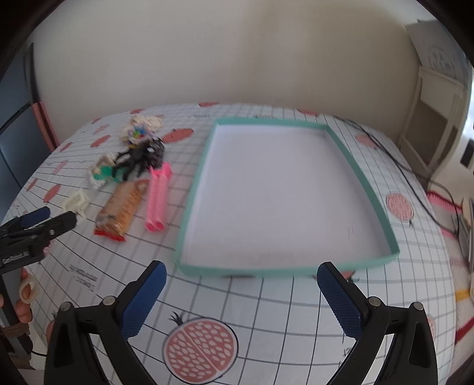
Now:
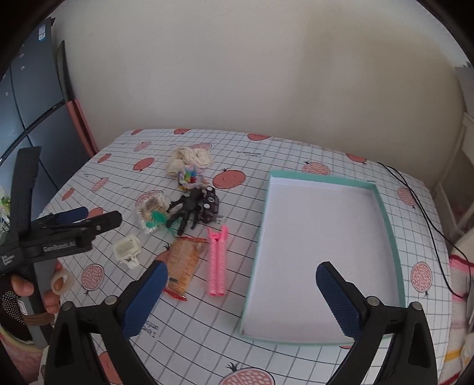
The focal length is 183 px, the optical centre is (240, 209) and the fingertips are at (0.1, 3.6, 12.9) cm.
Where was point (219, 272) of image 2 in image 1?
[157, 202]
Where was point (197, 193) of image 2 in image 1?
[144, 145]
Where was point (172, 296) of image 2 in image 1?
[110, 237]
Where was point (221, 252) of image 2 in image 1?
[161, 185]
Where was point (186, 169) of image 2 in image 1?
[135, 127]
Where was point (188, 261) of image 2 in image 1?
[128, 198]
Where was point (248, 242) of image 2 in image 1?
[190, 179]
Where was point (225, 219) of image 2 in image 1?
[170, 164]
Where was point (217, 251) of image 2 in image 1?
[157, 185]
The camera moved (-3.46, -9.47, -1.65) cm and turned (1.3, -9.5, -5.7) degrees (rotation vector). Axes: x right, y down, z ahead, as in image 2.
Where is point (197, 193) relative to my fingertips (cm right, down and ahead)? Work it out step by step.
Match in image 1: (144, 145)
Lens distortion: too large to triangulate
Depth ≈ 32.7 cm
Right of the camera ≈ -7.9 cm
Down from the camera ≈ -2.8 cm
From the fingertips = (right, down, depth) - fingertips = (-7.9, -2.8, 32.7) - (0.1, 3.6, 12.9) = (-8.0, -6.4, 19.8) cm
Between the fingers? no
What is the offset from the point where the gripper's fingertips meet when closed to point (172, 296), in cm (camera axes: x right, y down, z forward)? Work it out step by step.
Match in image 1: (110, 237)
Lens distortion: too large to triangulate
Depth ≈ 22.0 cm
Right of the camera ≈ -9.4 cm
Down from the camera ≈ 12.1 cm
From the fingertips = (right, down, depth) - fingertips = (-9.4, 12.1, 22.0) - (0.1, 3.6, 12.9) = (-9.5, 8.5, 9.1) cm
Between the fingers? no
